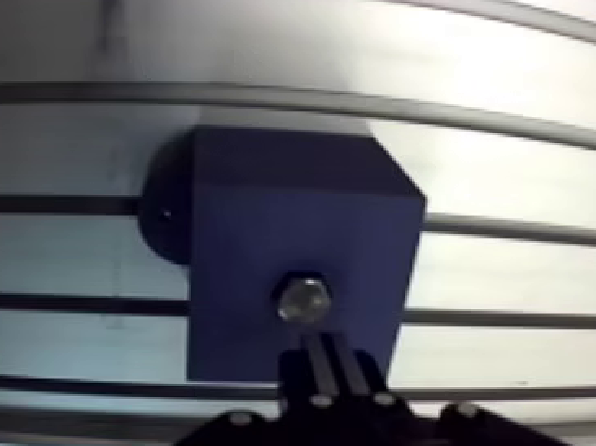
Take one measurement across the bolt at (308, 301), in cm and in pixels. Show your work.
True size ≈ 1.8 cm
Opposite edges: (277, 301), (331, 301)
Size in the image = 331 - 277 = 54 px
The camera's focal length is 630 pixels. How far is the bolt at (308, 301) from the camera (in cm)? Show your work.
Distance = focal length × true size / size in the image = 630 × 1.8 / 54 = 21.0 cm
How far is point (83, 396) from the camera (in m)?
0.319
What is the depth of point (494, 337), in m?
0.303
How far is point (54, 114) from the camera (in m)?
0.243
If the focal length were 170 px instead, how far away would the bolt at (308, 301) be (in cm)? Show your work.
Distance = focal length × true size / size in the image = 170 × 1.8 / 54 = 5.7 cm
